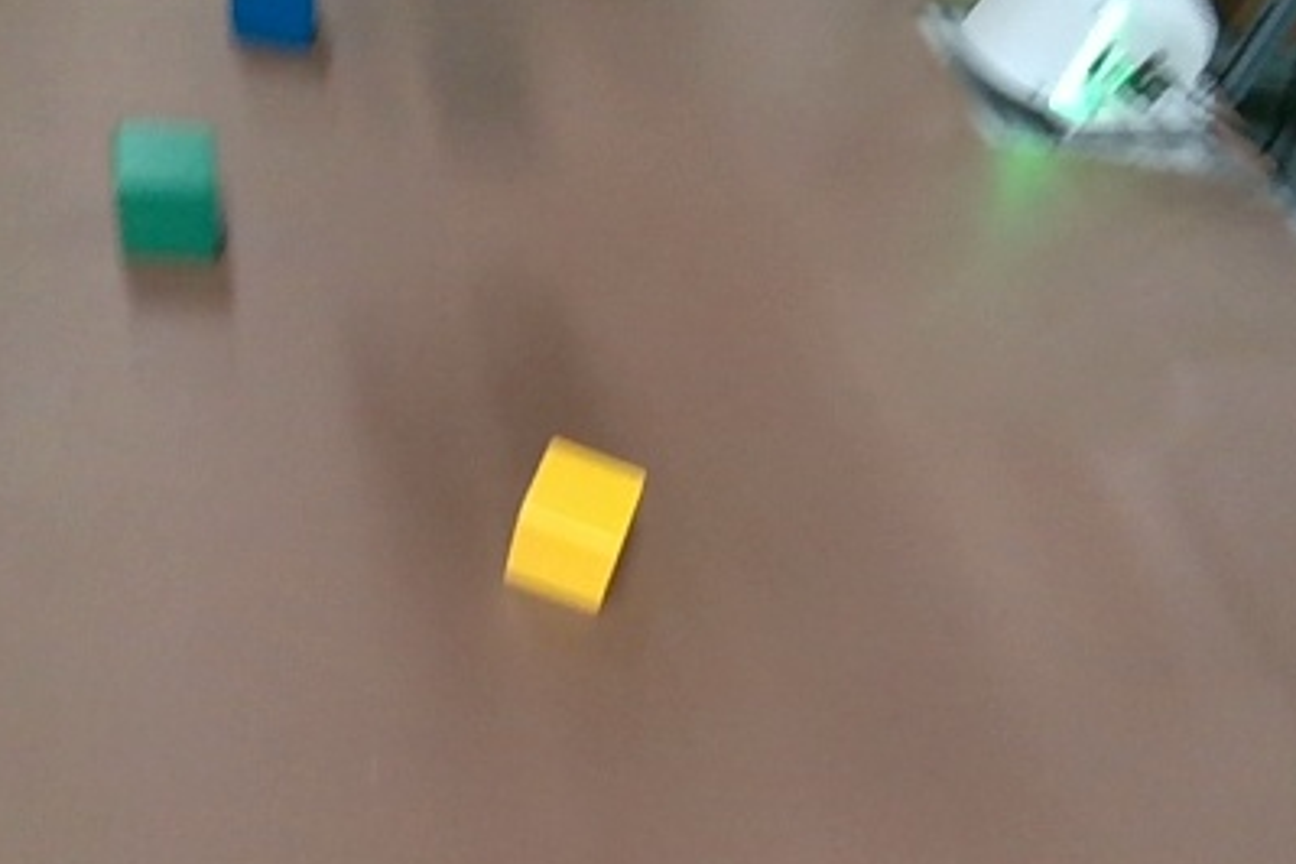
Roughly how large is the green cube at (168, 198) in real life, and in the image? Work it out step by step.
Real size ≈ 7.1 cm
Endpoints: (168, 121), (168, 261)
Apparent size = 261 − 121 = 140 px
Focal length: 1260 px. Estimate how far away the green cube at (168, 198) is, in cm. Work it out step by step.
Depth = focal length × real size / apparent size = 1260 × 7.1 / 140 = 63.9 cm
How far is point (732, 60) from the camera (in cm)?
95.7
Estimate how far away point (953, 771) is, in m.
0.623
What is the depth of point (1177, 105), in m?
1.053
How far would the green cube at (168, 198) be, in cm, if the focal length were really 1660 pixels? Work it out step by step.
Depth = focal length × real size / apparent size = 1660 × 7.1 / 140 = 84.2 cm
